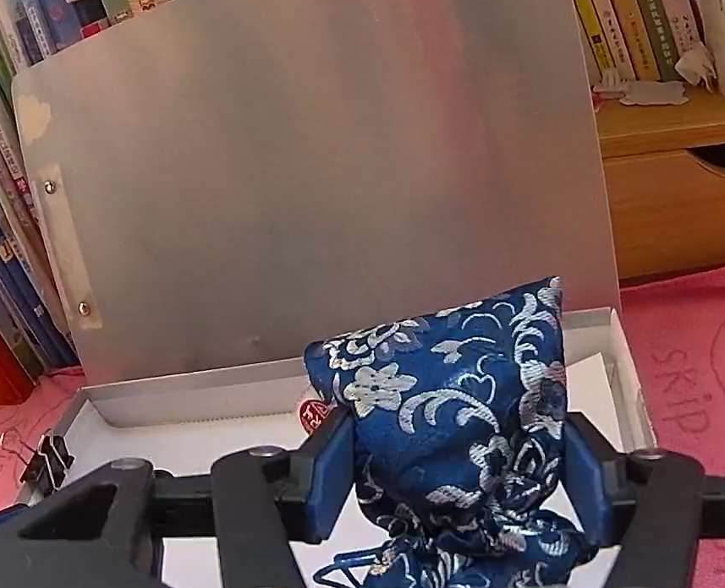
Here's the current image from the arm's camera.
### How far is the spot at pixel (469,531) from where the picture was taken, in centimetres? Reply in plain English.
Relative to the camera, the spot at pixel (469,531) sits at a depth of 12.1 cm.

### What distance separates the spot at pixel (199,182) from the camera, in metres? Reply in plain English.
The distance between the lens and the spot at pixel (199,182) is 0.310 m.

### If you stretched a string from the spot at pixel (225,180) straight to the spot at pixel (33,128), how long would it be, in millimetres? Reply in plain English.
The spot at pixel (225,180) and the spot at pixel (33,128) are 132 mm apart.

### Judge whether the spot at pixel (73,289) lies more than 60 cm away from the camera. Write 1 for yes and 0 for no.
0

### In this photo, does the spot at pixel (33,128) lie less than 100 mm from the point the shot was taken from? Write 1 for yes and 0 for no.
0

